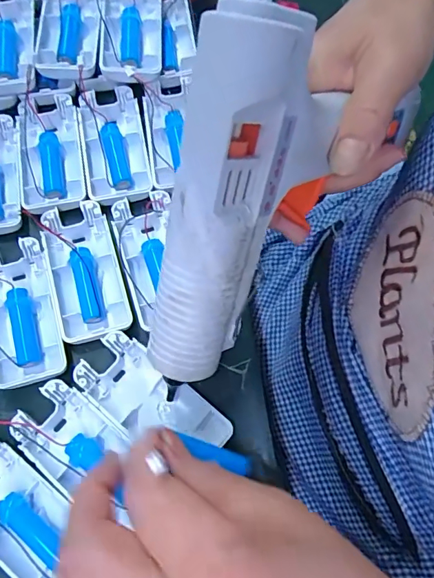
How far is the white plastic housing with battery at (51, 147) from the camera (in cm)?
32.3
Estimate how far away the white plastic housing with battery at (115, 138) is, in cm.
32.5
